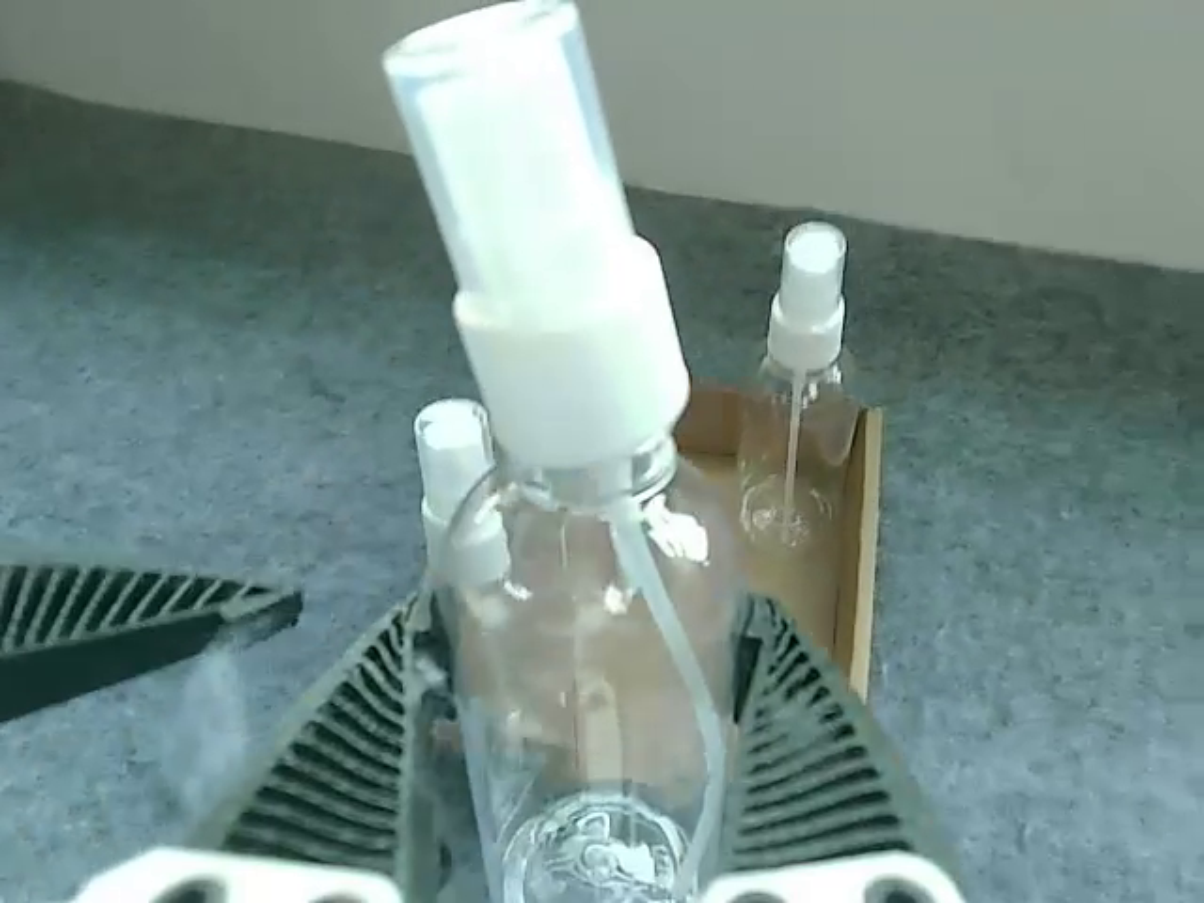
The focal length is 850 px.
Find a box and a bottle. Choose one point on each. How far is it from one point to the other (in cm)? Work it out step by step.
Box: at (830, 606), depth: about 32.6 cm
Bottle: at (800, 412), depth: about 28.5 cm
Gap in the image plane: about 7.5 cm
Depth gap = 32.6 - 28.5 = 4.1 cm
Straight-line distance = sqrt(gap in the image plane^2 + depth gap^2) = sqrt(7.5^2 + 4.1^2) = 8.5 cm
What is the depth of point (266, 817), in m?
0.082
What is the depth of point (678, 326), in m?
0.425
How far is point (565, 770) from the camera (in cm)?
11.1
